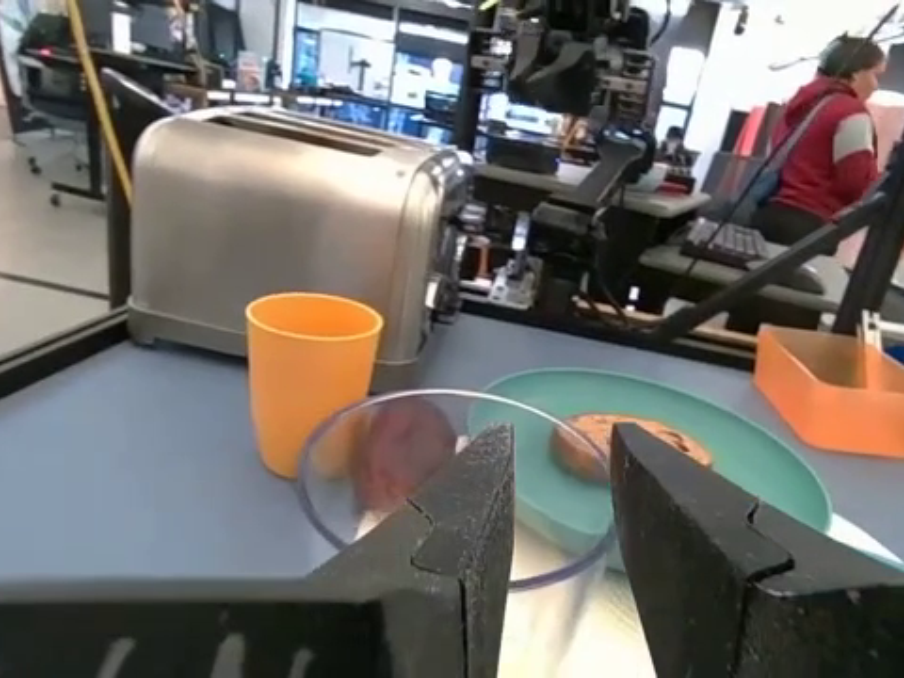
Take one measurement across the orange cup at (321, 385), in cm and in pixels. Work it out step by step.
Real size ≈ 6.8 cm
Edge pixels: (251, 385), (368, 385)
Apparent size = 368 - 251 = 117 px
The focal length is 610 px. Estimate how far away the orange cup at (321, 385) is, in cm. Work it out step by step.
Depth = focal length * real size / apparent size = 610 * 6.8 / 117 = 35.5 cm
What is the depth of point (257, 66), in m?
4.141
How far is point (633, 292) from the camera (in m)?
1.109
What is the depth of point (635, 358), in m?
0.735
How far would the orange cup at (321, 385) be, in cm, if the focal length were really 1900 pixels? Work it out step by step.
Depth = focal length * real size / apparent size = 1900 * 6.8 / 117 = 110.4 cm
